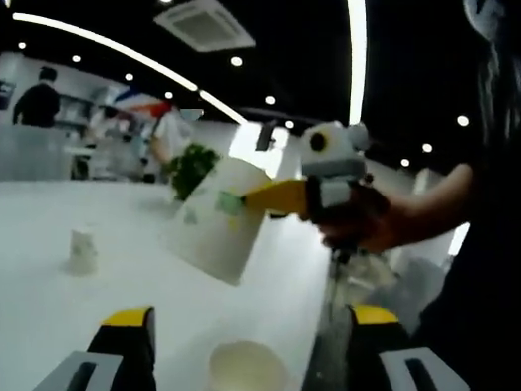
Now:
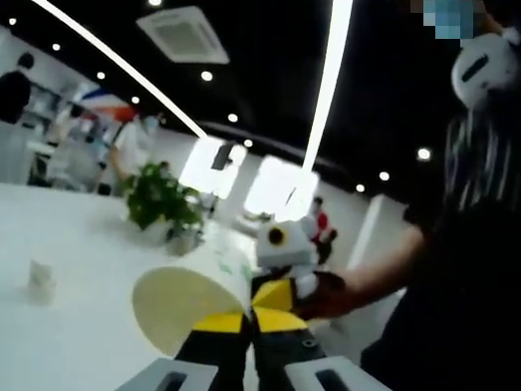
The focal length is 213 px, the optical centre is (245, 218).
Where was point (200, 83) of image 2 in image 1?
[231, 69]
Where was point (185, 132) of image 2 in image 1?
[224, 120]
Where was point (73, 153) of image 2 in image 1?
[112, 150]
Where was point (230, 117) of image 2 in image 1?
[267, 99]
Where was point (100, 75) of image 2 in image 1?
[128, 76]
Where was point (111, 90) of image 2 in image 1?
[142, 89]
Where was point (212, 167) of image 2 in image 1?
[256, 149]
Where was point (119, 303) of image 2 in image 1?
[165, 273]
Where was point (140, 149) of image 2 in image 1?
[182, 135]
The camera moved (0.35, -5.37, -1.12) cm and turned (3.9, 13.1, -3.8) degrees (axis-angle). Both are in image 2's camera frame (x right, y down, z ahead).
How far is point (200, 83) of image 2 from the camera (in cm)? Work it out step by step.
In image 1: (231, 69)
Lens distortion: too large to triangulate
Depth by eye: about 341.9 cm
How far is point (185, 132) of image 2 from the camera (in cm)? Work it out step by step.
In image 1: (224, 120)
Lens distortion: too large to triangulate
Depth by eye: about 547.0 cm
